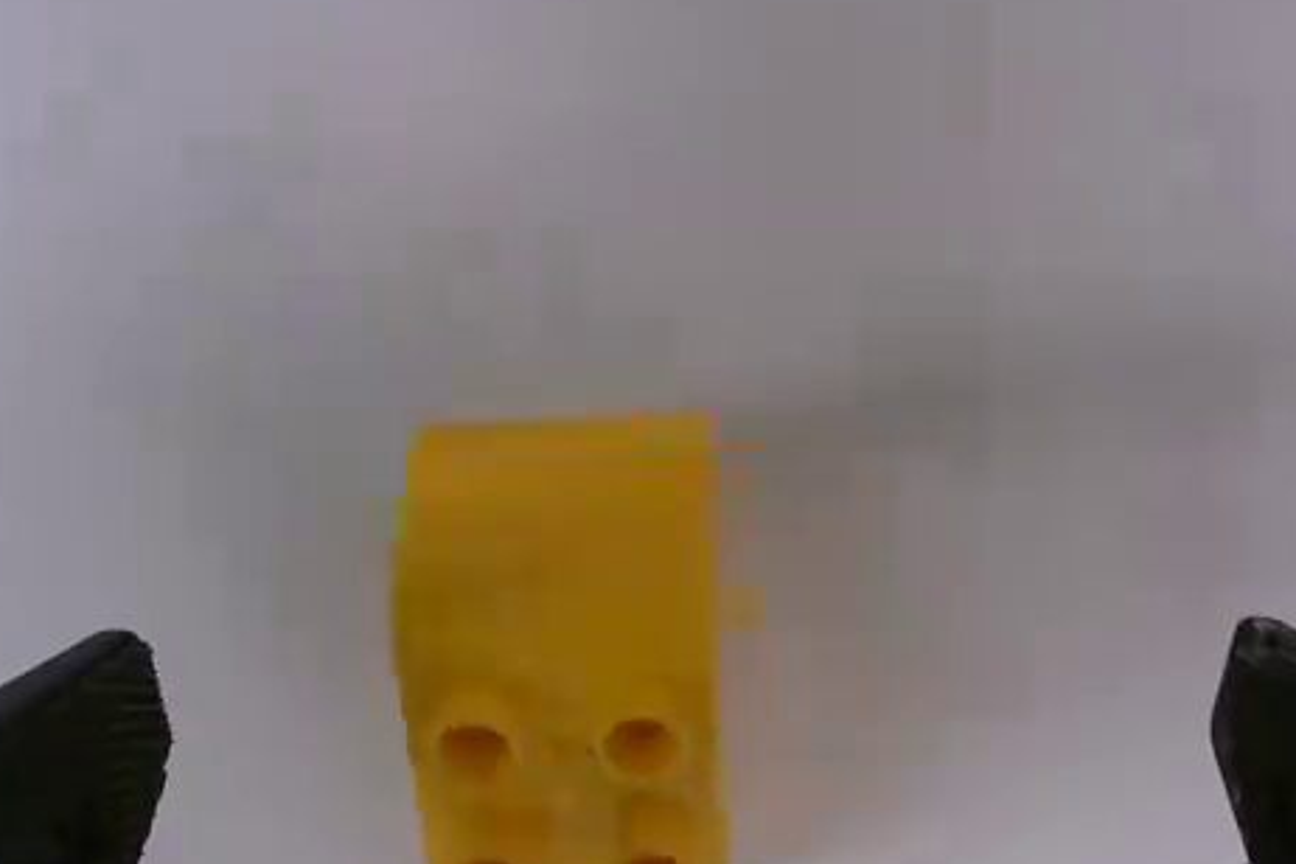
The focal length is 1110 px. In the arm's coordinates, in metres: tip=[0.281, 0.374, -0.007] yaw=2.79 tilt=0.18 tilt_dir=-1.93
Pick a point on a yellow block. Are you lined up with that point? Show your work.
Yellow block: at (568, 680)
Spot straight below the gripper: (687, 651)
Offset right in the picture ~ -0.011 m
Offset up in the picture ~ -0.002 m
Picture right, in the arm's axes = (cos(yaw), sin(yaw)) = (cos(2.79), sin(2.79)) = (-0.939, 0.344)
Picture up, in the arm's axes = (-sin(yaw), cos(yaw)) = (-0.344, -0.939)
Move = offset right * picture right + offset up * picture up = -0.011 * (-0.939, 0.344) + (-0.002) * (-0.344, -0.939) = (0.011, -0.002) m
New position = tip + move = (0.281, 0.374) + (0.011, -0.002) = (0.292, 0.372) m
Distance to move = sqrt(0.011**2 + (-0.002)**2) = 0.011 m
Lined up (within 0.02 m)? 0.011 < 0.02, so yes
